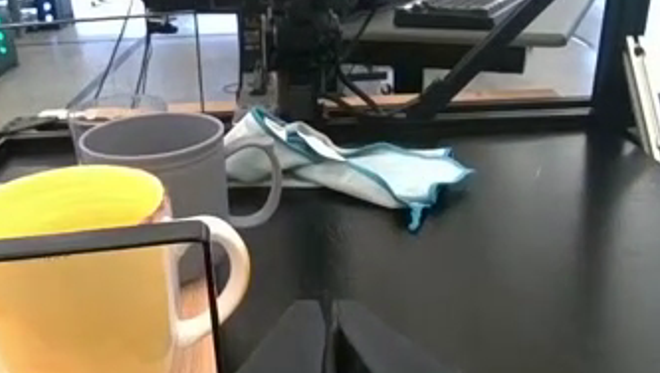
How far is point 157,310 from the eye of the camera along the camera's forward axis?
0.856ft

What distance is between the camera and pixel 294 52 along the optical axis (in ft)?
2.431

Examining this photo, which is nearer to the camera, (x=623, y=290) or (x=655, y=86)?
(x=623, y=290)

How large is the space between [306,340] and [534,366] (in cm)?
34.0

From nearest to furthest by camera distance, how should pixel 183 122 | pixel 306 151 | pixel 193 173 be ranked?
pixel 193 173 → pixel 183 122 → pixel 306 151

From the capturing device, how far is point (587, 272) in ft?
1.593

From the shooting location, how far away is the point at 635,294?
45.8 cm

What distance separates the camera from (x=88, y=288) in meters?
0.232

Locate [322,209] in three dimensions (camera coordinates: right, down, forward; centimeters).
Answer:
(-0.9, 2.1, 58.9)

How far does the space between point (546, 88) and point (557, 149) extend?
0.721 feet

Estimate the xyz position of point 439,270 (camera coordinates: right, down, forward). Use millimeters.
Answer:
(81, 64, 491)

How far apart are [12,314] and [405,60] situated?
867mm

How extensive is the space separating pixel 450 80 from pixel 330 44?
147 millimetres

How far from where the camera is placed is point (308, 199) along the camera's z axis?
61.2cm

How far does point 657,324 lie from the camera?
42.7 centimetres

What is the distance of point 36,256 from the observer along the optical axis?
0.524ft

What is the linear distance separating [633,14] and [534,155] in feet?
0.635

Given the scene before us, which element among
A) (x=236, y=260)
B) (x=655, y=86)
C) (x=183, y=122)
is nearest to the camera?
(x=236, y=260)

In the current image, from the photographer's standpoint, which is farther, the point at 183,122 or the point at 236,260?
the point at 183,122

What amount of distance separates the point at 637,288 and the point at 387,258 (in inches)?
6.91

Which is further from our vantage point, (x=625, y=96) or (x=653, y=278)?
(x=625, y=96)

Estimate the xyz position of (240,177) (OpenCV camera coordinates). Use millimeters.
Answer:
(-88, -8, 626)

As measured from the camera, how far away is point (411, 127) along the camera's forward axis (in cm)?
77.3
